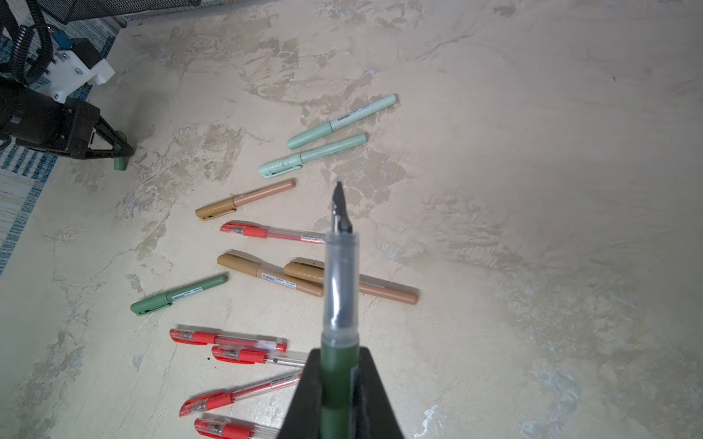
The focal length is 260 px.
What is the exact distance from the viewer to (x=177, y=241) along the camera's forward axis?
342 millimetres

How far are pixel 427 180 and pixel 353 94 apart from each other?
0.14 m

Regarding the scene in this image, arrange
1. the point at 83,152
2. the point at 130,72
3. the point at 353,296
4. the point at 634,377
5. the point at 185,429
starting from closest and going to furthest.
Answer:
the point at 353,296 < the point at 634,377 < the point at 185,429 < the point at 83,152 < the point at 130,72

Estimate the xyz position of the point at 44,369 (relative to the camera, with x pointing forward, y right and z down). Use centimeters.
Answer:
(34.5, -42.7, 19.5)

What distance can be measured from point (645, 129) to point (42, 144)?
63.6cm

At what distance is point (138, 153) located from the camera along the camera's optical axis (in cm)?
41.2

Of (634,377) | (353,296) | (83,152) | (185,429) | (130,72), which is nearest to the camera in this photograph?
(353,296)

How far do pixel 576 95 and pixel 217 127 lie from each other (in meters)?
0.43

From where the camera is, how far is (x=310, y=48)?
37.1cm

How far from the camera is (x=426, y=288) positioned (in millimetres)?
248

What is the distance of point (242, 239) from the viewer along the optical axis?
315 millimetres

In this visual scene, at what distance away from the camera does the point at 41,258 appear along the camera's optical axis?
16.13 inches

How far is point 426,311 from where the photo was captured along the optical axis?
243 millimetres

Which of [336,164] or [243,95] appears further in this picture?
[243,95]

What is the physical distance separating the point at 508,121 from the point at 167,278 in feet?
1.41

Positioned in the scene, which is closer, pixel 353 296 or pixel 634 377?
pixel 353 296

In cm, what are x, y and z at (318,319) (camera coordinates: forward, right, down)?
(26.6, -3.4, 9.5)

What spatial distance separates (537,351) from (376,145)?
0.755ft

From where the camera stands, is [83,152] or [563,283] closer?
[563,283]

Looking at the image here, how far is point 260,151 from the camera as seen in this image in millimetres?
345

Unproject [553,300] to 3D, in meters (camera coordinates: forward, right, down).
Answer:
(0.222, 0.163, 0.062)

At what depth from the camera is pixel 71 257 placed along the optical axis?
391 millimetres

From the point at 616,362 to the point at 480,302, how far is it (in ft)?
0.30
